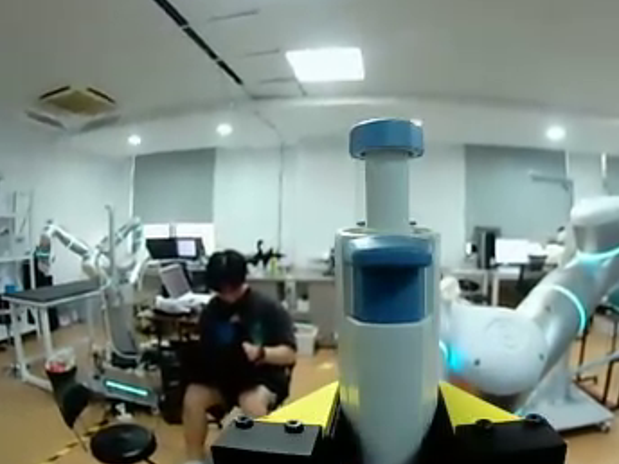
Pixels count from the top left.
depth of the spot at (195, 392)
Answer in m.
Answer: ~1.64 m
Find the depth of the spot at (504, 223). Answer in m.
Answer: ~5.06 m
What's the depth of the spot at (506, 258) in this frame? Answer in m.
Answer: ~4.79 m
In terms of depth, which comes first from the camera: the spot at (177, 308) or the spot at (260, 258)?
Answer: The spot at (177, 308)
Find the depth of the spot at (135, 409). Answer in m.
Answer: ~2.34 m
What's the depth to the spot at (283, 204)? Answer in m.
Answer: ~5.48 m
